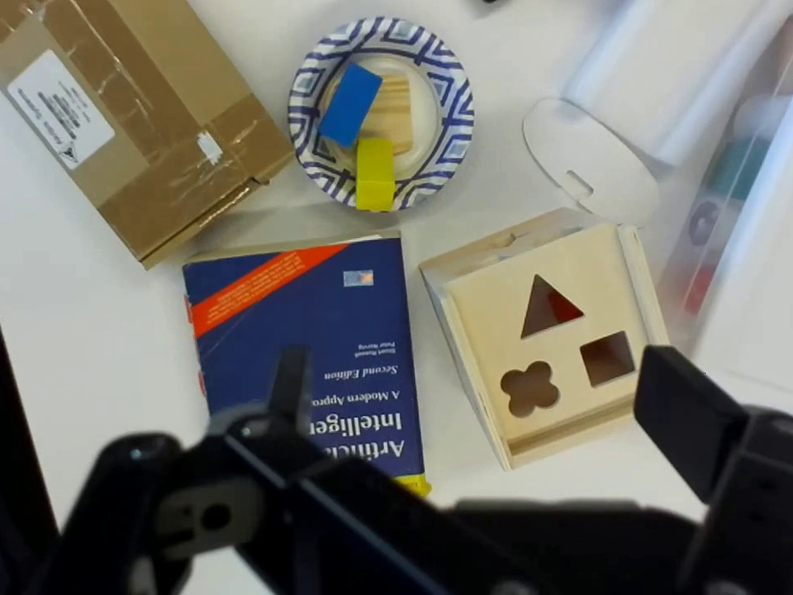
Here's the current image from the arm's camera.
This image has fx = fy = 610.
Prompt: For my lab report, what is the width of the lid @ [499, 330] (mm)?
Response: 126 mm

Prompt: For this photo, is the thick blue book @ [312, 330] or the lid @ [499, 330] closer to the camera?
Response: the lid

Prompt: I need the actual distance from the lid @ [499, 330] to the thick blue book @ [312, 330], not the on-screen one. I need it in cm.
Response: 16.6 cm

